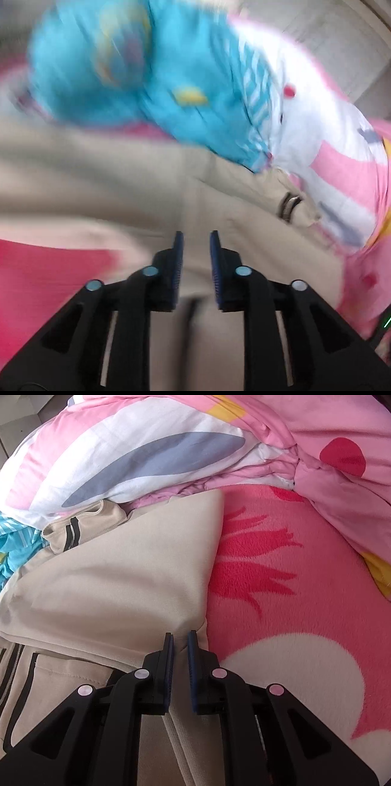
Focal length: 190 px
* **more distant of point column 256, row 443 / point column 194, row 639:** Point column 256, row 443.
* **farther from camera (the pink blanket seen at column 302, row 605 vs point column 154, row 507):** Point column 154, row 507.
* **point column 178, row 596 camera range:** 4.9 inches.
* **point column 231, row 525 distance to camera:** 6.8 inches.
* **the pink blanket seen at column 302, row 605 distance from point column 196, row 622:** 2.8 inches.
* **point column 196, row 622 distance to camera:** 4.5 inches.
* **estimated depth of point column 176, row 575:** 5.3 inches.
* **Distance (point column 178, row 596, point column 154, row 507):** 6.7 inches.
